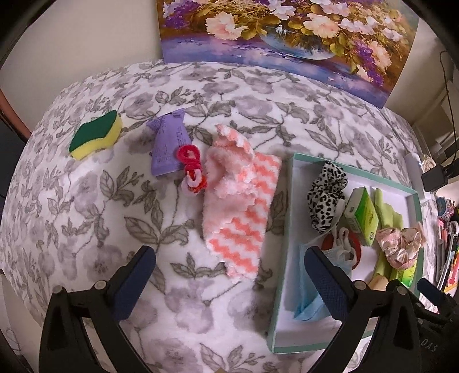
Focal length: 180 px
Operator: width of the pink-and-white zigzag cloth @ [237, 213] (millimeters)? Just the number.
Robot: 73
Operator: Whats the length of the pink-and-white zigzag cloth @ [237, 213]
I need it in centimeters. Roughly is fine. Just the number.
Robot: 12
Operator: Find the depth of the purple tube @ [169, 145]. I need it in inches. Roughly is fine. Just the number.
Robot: 8
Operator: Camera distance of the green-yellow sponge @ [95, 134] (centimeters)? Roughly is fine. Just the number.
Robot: 20
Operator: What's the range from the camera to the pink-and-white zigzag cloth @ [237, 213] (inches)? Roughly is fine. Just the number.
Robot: 7
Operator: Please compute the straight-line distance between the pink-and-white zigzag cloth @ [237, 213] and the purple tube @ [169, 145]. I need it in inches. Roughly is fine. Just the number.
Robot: 5
